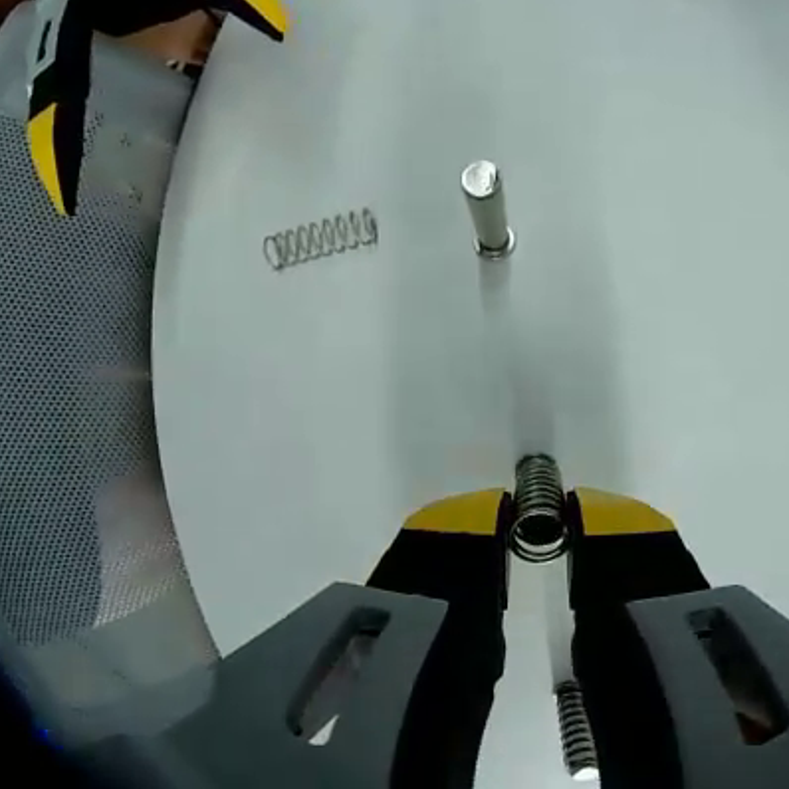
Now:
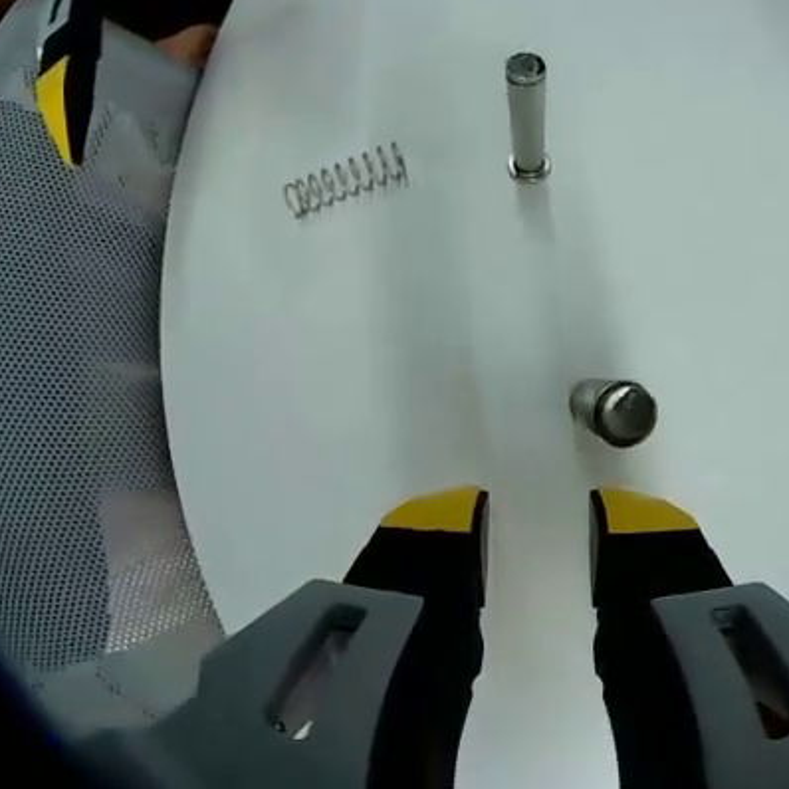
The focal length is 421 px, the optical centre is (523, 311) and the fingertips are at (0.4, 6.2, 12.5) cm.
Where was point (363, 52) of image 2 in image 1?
[350, 94]
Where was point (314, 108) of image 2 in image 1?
[301, 153]
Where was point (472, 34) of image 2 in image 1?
[467, 80]
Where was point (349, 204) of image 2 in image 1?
[324, 262]
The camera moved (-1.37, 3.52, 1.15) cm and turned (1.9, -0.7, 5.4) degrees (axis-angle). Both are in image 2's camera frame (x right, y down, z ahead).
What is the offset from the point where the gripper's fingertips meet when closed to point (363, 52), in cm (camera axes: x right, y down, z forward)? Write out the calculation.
In image 1: (350, 94)
Lens distortion: too large to triangulate
Depth by eye ≈ 17.5 cm
Right of the camera ≈ -8.2 cm
Down from the camera ≈ -13.3 cm
From the fingertips = (right, down, depth) − fingertips = (-8.2, -13.3, 17.5) − (0.4, 6.2, 12.5) = (-8.6, -19.5, 5.0) cm
Is that point where the fingertips would close? no
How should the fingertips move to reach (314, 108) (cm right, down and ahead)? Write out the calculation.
In image 1: (301, 153)
Lens distortion: too large to triangulate
Depth by eye ≈ 16.9 cm
Right of the camera ≈ -10.2 cm
Down from the camera ≈ -9.9 cm
From the fingertips = (right, down, depth) − fingertips = (-10.2, -9.9, 16.9) − (0.4, 6.2, 12.5) = (-10.6, -16.1, 4.4) cm
Is that point where the fingertips would close? no
